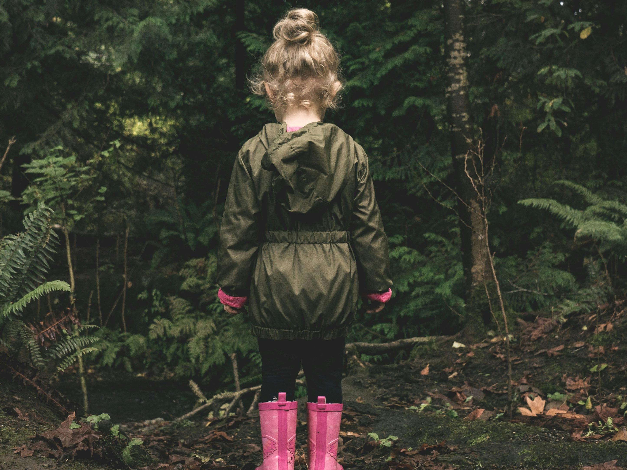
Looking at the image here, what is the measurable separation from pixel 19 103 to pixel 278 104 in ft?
17.8

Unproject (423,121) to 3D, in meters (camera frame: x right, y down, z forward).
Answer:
(1.53, -1.58, 8.00)

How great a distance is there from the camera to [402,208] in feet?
27.6

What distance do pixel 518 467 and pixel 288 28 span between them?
2.52 metres

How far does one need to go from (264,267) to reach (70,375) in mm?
6317

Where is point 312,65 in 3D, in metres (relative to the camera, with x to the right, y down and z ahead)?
(-0.01, -0.88, 2.95)

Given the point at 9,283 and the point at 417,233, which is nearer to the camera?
the point at 9,283

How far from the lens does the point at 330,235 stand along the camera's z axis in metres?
2.91

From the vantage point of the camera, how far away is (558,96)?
6120mm

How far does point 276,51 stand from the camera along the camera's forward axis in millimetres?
3005

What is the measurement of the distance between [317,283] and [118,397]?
18.3 ft

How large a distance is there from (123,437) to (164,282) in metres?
6.60

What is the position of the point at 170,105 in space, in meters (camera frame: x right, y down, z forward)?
(-2.15, -1.95, 8.41)

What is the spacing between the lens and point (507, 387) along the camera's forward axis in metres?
4.26

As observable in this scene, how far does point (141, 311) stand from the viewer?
947cm

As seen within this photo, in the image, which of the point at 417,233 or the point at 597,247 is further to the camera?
the point at 417,233

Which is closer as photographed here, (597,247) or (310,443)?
(310,443)

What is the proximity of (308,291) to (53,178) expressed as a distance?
2585mm

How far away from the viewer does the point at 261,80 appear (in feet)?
10.3

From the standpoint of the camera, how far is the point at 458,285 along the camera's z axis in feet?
22.9

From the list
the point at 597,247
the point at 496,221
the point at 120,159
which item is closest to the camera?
the point at 597,247

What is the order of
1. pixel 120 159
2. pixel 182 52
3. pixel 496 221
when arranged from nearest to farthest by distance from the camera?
pixel 496 221 → pixel 182 52 → pixel 120 159

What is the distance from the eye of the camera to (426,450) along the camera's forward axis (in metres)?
3.28
